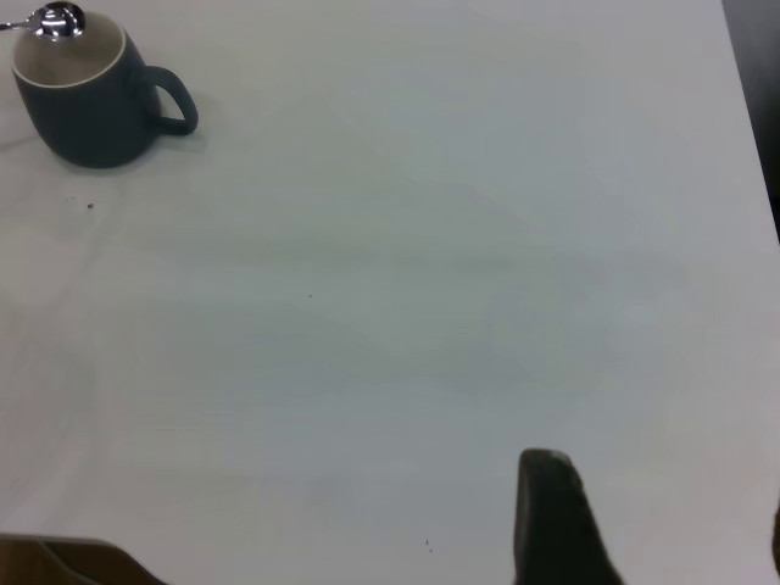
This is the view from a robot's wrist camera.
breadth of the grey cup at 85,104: 9.4 cm
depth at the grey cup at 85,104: 52.0 cm
